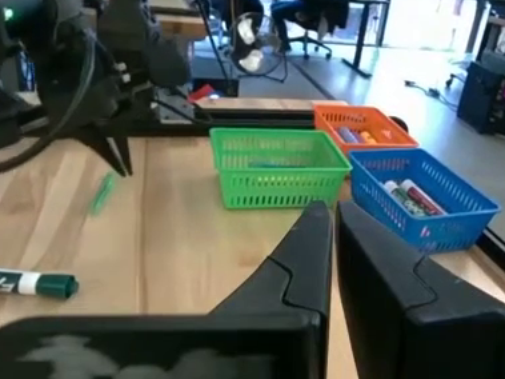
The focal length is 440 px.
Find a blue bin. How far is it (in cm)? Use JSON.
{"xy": [444, 232], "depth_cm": 43.3}
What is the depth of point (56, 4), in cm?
33.2
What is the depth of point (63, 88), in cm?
33.5
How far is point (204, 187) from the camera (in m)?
0.520
